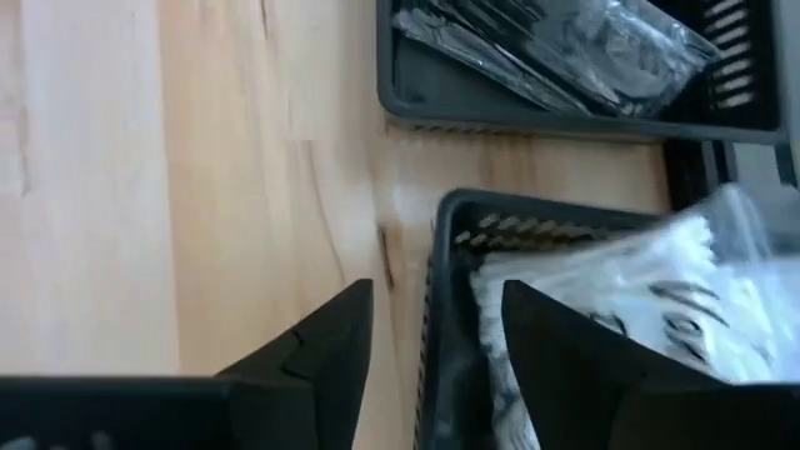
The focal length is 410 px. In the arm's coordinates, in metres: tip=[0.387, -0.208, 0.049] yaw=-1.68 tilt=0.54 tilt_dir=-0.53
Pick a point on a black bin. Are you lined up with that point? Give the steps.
Black bin: pixel (438, 95)
Spot straight below the gripper: (392, 289)
Gap right in the picture ≈ 0.018 m
Gap up in the picture ≈ 0.081 m
Picture right, in the arm's axes = (cos(yaw), sin(yaw)) = (cos(-1.68), sin(-1.68)) = (-0.109, -0.994)
Picture up, in the arm's axes = (-sin(yaw), cos(yaw)) = (0.994, -0.109)
Move = gap right · picture right + gap up · picture up = 0.018 · (-0.109, -0.994) + 0.081 · (0.994, -0.109) = (0.079, -0.027) m
New position = tip + move = (0.387, -0.208) + (0.079, -0.027) = (0.466, -0.235) m
Distance to move = √(0.079² + (-0.027)²) = 0.083 m
Lined up (within 0.02 m)? 0.083 ≥ 0.02, so no
